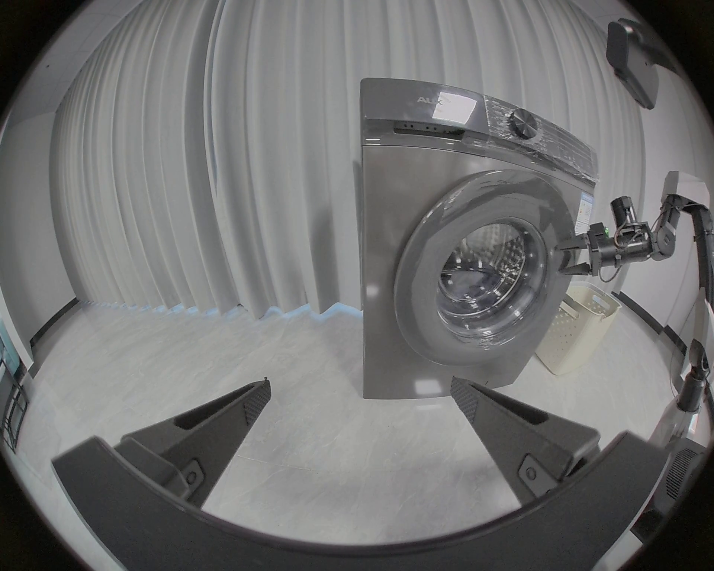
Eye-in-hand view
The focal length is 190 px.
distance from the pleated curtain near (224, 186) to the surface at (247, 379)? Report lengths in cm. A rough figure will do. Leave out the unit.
83

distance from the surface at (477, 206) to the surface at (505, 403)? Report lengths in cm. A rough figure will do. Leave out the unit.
34

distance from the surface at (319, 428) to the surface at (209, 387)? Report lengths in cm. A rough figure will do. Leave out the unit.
50

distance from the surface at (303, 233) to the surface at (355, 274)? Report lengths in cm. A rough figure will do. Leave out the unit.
32

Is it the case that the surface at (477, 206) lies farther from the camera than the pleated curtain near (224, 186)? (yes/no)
No.

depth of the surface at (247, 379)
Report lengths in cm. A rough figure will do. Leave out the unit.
68

